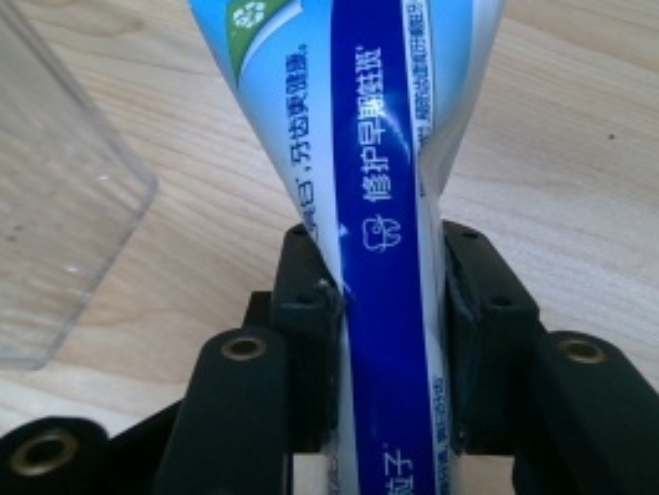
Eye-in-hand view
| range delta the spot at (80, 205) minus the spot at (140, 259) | -0.029 m |
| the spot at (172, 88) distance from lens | 0.208 m |
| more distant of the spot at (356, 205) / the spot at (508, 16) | the spot at (508, 16) |
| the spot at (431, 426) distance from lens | 0.080 m |
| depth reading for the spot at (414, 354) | 0.081 m |
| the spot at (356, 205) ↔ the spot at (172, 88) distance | 0.153 m |
